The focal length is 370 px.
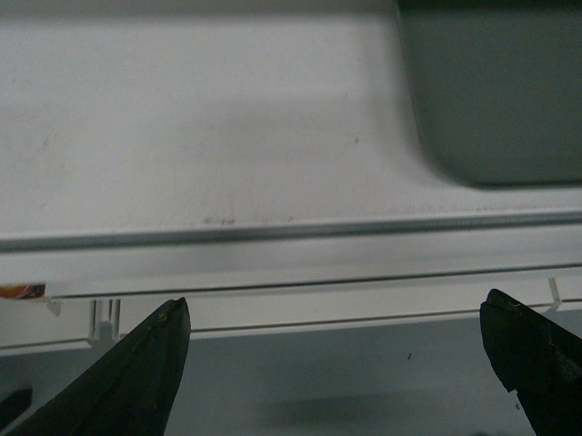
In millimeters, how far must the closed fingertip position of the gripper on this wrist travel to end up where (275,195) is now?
89

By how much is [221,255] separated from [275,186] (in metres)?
0.04

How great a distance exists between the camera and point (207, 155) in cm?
18.4

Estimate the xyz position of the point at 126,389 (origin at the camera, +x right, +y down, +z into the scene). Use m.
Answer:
(-0.034, 0.033, 0.071)

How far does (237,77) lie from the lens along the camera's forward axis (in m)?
0.20

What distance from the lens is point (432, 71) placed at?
199 millimetres

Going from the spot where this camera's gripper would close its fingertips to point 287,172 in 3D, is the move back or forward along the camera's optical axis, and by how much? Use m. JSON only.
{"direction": "forward", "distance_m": 0.082}

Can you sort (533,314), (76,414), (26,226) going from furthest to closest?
1. (26,226)
2. (533,314)
3. (76,414)

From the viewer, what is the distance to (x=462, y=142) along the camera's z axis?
19.0cm

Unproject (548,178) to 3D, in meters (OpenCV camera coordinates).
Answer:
(0.127, -0.024, 0.184)

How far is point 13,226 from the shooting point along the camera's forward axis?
17.0 cm

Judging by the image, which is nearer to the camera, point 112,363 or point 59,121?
point 112,363

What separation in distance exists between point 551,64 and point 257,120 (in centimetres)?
16.8

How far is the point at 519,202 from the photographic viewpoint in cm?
18.3

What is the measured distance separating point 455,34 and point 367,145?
0.286ft

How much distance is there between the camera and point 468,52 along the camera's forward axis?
0.20 meters

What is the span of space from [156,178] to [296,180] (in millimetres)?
69

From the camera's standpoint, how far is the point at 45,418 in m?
0.06

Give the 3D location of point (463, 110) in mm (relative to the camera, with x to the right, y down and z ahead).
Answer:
(88, -62, 195)

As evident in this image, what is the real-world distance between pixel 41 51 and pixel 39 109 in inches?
1.41

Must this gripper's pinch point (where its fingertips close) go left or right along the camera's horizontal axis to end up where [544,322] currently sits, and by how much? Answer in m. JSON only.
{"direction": "right", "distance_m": 0.046}

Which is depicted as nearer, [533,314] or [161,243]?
[533,314]

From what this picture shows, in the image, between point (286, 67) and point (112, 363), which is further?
point (286, 67)

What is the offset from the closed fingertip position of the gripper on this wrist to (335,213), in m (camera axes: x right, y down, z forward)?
(0.009, -0.028, 0.077)

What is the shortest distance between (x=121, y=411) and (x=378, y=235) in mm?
136

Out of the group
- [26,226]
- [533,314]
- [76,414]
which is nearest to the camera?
[76,414]

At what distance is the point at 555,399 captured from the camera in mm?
76
